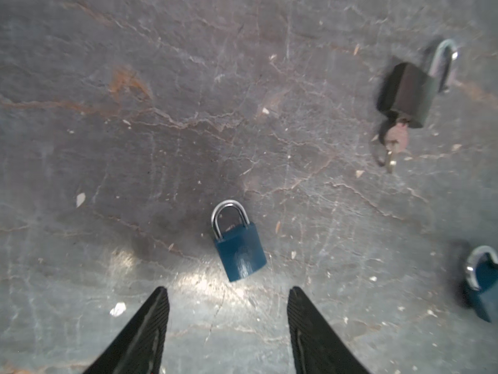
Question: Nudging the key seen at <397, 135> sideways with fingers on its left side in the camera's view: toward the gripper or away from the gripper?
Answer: away from the gripper

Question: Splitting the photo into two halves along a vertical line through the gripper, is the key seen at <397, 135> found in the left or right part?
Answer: right

